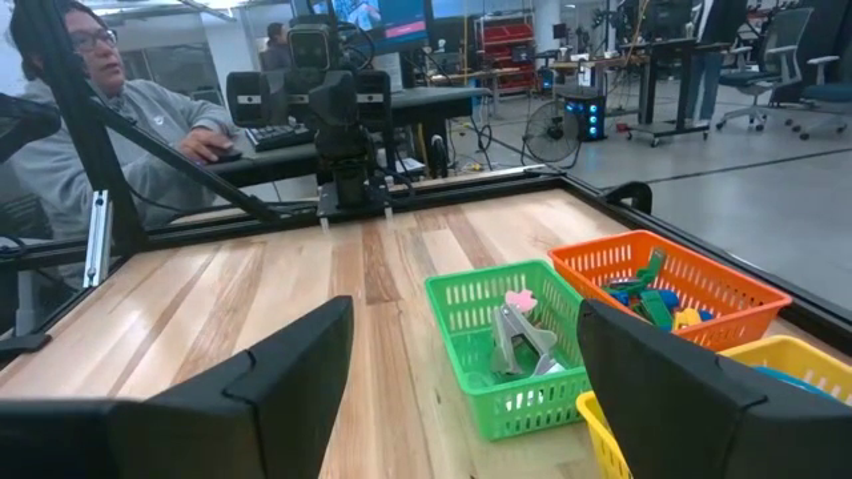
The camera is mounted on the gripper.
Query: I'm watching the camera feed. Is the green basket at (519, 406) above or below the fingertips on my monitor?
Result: In the photo, the green basket at (519, 406) is below the fingertips.
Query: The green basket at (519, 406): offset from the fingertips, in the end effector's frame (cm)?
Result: The gripper should go 4.8 cm right, 14.0 cm down and 12.6 cm forward.
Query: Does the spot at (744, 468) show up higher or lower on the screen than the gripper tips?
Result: The spot at (744, 468) is lower in the frame.
